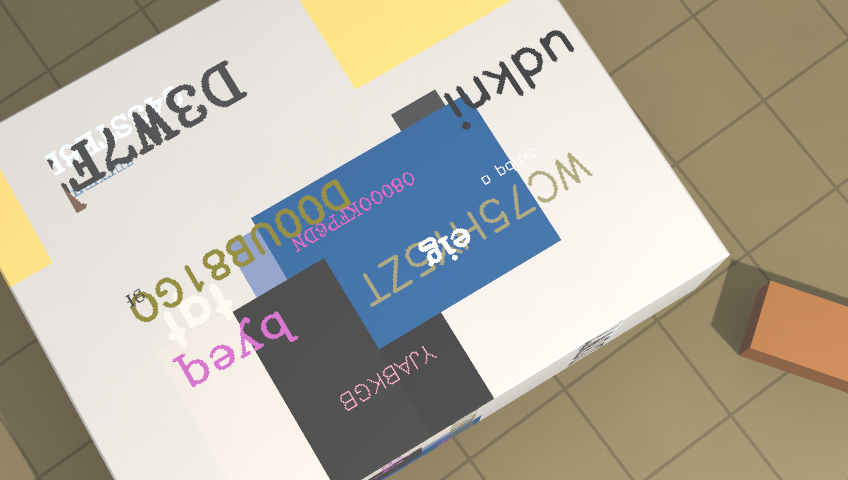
* **pixel (476, 440) camera depth (m):** 0.48
* **pixel (314, 241) depth estimate (m):** 0.43
* **depth at pixel (87, 357) (m):** 0.43
* **est. distance pixel (566, 136) to pixel (314, 241) (m):** 0.09
* **lens-to-pixel (566, 136) distance (m):** 0.44
